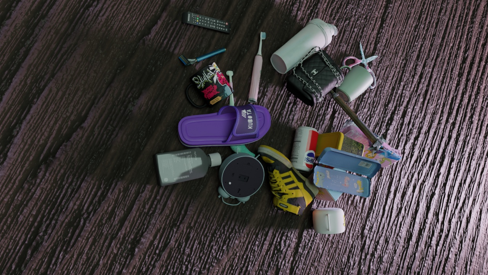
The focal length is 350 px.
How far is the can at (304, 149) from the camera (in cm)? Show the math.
Edges: (308, 126), (300, 170)
Real span across the view ≈ 13.5 cm
Span in pixels = √((308 - 300)² + (170 - 126)²) = 45 px
Distance = focal length × real span / span in pixels = 350 × 13.5 / 45 = 105.0 cm
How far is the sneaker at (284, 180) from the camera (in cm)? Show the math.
Edges: (258, 147), (312, 201)
Real span across the view ≈ 22.0 cm
Span in pixels = √((312 - 258)² + (201 - 147)²) = 76 px
Distance = focal length × real span / span in pixels = 350 × 22.0 / 76 = 101.3 cm
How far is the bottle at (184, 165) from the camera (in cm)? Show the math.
Edges: (156, 170), (221, 158)
Real span across the view ≈ 17.5 cm
Span in pixels = √((221 - 156)² + (170 - 158)²) = 66 px
Distance = focal length × real span / span in pixels = 350 × 17.5 / 66 = 92.8 cm
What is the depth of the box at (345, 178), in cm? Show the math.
Edges: (317, 158), (375, 175)
Real span across the view ≈ 17.7 cm
Span in pixels = √((375 - 317)² + (175 - 158)²) = 60 px
Distance = focal length × real span / span in pixels = 350 × 17.7 / 60 = 103.2 cm
